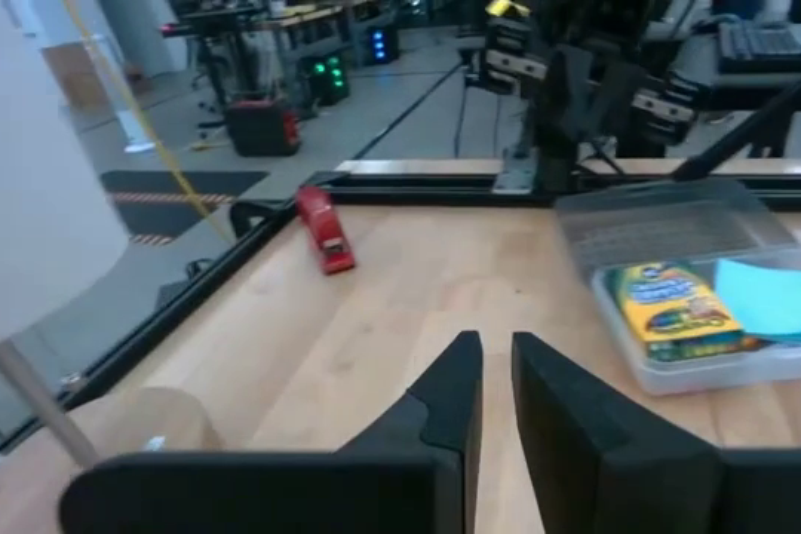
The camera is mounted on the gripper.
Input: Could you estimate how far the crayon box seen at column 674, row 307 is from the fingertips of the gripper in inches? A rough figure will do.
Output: About 12 in straight-line.
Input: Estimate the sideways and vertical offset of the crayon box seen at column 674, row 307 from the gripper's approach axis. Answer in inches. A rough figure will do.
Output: Move the gripper 6 in to the right and 4 in down.
